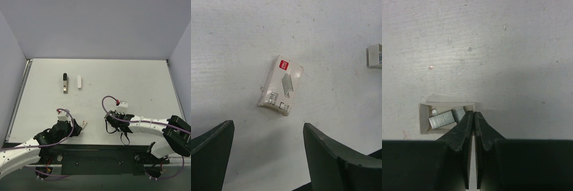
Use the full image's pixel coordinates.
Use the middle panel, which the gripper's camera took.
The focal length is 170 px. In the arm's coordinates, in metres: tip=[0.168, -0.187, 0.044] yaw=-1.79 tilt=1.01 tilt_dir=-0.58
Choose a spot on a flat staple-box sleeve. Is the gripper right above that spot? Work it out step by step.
Flat staple-box sleeve: pixel (281, 85)
Spot straight below the gripper: (254, 123)
Gap right in the image ≈ 0.020 m
Gap up in the image ≈ 0.038 m
Image right, in the arm's axes = (cos(yaw), sin(yaw)) = (cos(-1.79), sin(-1.79)) = (-0.217, -0.976)
Image up, in the arm's axes = (-sin(yaw), cos(yaw)) = (0.976, -0.217)
Move = gap right × image right + gap up × image up = 0.020 × (-0.217, -0.976) + 0.038 × (0.976, -0.217) = (0.033, -0.028) m
New position = tip + move = (0.168, -0.187) + (0.033, -0.028) = (0.201, -0.215) m
Length of the move = √(0.033² + (-0.028)²) = 0.043 m
Lined up (within 0.02 m)? 0.043 ≥ 0.02, so no
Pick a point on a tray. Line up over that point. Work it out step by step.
Tray: pixel (375, 55)
Spot straight below the gripper: (254, 123)
Gap right in the image ≈ 0.183 m
Gap up in the image ≈ 0.095 m
Image right, in the arm's axes = (cos(yaw), sin(yaw)) = (cos(-1.79), sin(-1.79)) = (-0.217, -0.976)
Image up, in the arm's axes = (-sin(yaw), cos(yaw)) = (0.976, -0.217)
Move = gap right × image right + gap up × image up = 0.183 × (-0.217, -0.976) + 0.095 × (0.976, -0.217) = (0.053, -0.199) m
New position = tip + move = (0.168, -0.187) + (0.053, -0.199) = (0.221, -0.386) m
Length of the move = √(0.053² + (-0.199)²) = 0.206 m
Lined up already (within 0.02 m)? 0.206 ≥ 0.02, so no
